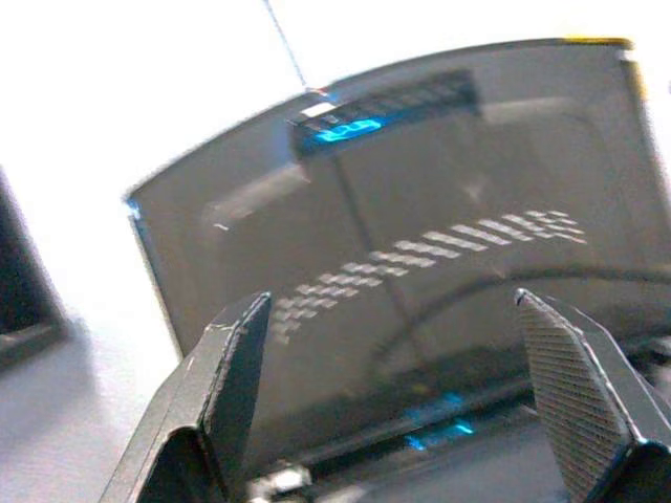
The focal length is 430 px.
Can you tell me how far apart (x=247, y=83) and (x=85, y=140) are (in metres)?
0.193

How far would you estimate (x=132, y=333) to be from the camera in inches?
20.28

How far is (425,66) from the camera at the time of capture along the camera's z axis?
0.338 metres

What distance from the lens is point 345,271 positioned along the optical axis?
1.160 ft

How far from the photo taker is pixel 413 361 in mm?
369

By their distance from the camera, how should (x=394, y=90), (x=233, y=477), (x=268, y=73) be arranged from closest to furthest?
(x=233, y=477)
(x=394, y=90)
(x=268, y=73)

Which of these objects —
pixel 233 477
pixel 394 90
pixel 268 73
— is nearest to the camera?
pixel 233 477

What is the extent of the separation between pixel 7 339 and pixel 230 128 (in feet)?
1.006

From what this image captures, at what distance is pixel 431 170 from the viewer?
1.148 ft

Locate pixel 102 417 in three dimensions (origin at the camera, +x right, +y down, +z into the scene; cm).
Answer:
(-27.6, 19.7, 49.2)

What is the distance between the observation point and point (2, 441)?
356 millimetres

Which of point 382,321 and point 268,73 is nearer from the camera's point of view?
point 382,321

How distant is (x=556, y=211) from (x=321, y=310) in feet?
0.718

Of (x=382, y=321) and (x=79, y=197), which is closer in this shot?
(x=382, y=321)

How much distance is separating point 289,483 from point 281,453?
2.4 cm

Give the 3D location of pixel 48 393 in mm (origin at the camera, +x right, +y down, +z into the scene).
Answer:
(-290, 144, 422)

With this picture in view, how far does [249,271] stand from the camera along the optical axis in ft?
1.135

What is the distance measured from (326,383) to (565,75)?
32.8cm

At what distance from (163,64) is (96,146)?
118 mm

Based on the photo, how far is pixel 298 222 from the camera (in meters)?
0.346

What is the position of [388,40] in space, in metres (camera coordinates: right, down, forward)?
(0.056, -0.235, 0.475)

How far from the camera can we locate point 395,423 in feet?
1.207

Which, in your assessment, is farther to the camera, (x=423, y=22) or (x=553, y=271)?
(x=423, y=22)
